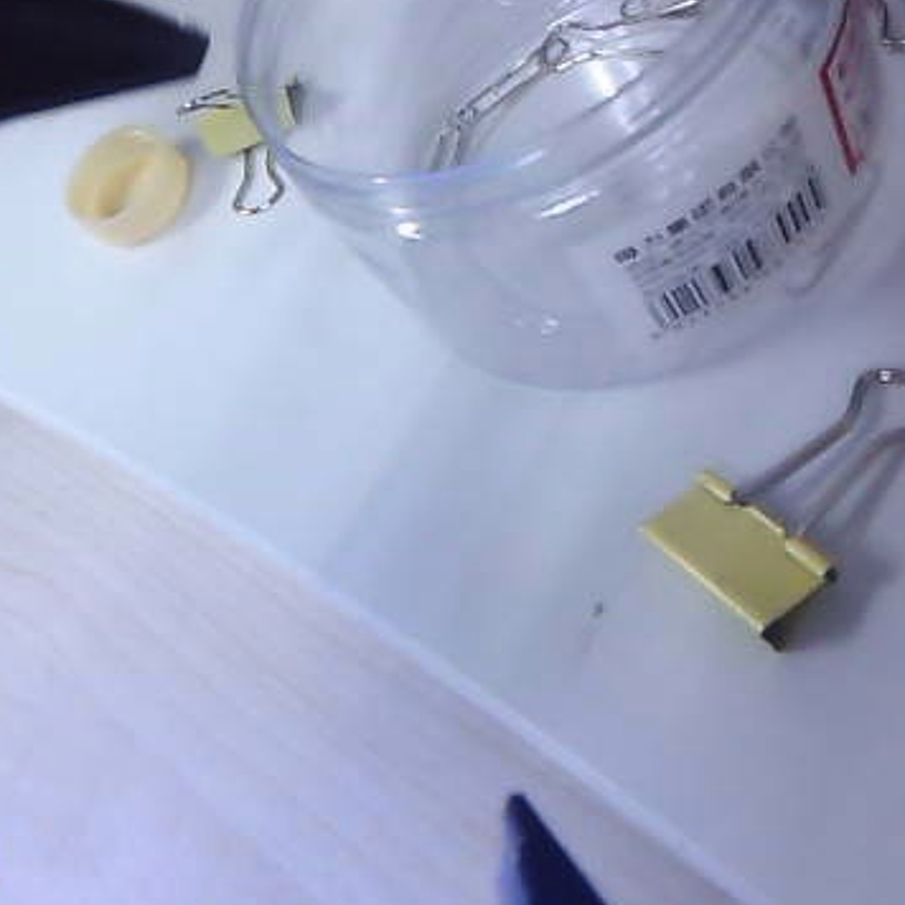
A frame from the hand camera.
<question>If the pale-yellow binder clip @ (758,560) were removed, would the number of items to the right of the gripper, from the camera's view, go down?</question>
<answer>Yes.</answer>
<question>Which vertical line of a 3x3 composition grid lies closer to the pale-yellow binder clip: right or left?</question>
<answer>Right.</answer>
